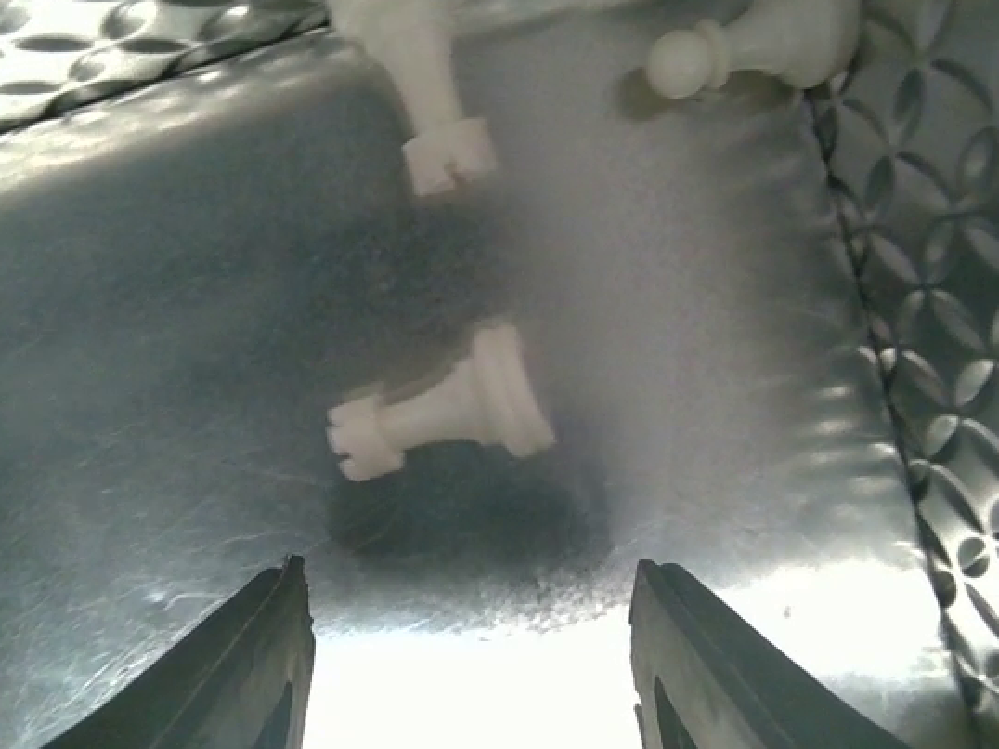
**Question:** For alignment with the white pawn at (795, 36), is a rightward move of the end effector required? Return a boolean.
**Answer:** true

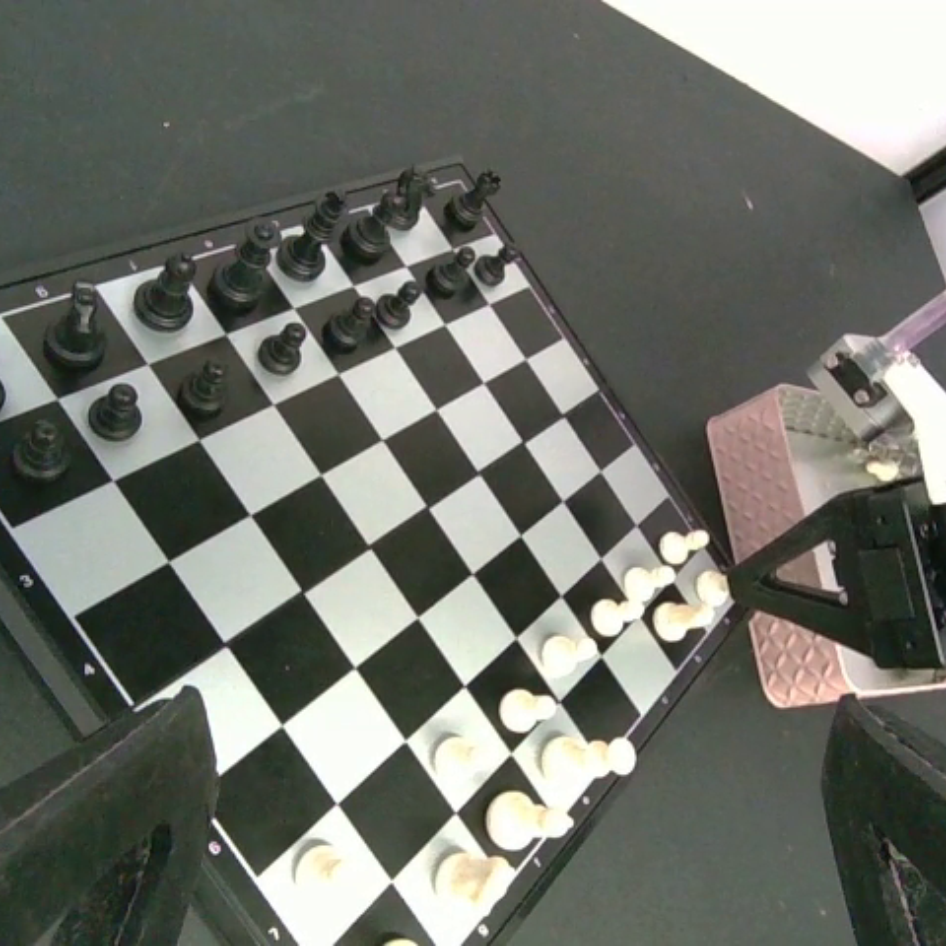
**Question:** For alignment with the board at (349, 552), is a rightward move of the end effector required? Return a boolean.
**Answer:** false

